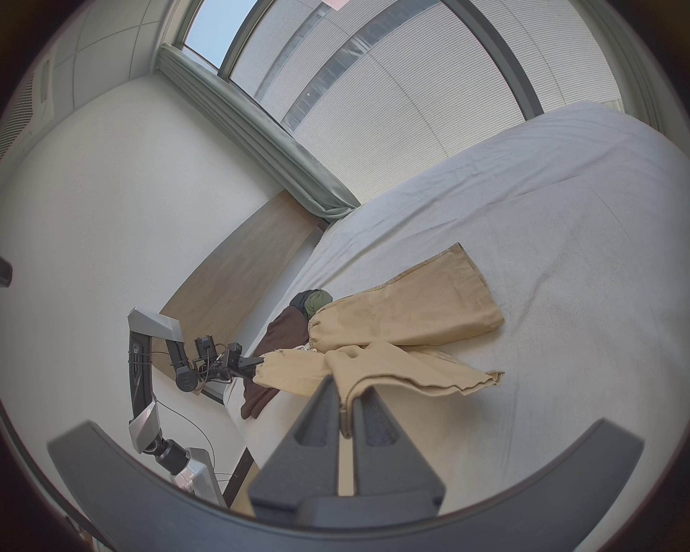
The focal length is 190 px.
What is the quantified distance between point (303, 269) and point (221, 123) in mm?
1344

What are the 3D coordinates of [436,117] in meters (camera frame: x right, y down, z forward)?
(0.537, -0.928, 0.805)

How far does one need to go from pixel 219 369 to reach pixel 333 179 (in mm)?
1324

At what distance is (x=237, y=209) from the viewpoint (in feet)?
3.637

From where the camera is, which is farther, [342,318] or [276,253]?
[276,253]

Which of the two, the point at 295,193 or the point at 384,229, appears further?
the point at 295,193

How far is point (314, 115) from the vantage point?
1.012 meters

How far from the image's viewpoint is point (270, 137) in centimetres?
105.6

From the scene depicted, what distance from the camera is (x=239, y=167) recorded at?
117.8 centimetres

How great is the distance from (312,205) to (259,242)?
49.9cm

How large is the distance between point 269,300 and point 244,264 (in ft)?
0.883

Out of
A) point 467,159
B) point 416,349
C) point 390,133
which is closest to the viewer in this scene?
point 416,349

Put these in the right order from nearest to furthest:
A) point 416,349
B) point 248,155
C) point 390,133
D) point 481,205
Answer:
point 416,349
point 481,205
point 390,133
point 248,155

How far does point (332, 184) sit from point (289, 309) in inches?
39.22

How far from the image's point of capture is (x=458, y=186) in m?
0.570

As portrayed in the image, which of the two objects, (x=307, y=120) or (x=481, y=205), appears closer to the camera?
(x=481, y=205)

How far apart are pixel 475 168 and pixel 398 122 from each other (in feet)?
2.117

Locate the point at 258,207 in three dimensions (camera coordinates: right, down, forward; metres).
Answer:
(-0.611, -0.496, 1.211)

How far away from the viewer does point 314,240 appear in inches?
57.45

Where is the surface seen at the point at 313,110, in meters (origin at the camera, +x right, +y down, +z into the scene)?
(-0.209, -1.121, 0.985)

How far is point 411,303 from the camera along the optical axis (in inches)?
14.13

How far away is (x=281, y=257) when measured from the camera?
3.964 ft

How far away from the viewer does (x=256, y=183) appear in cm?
124.3
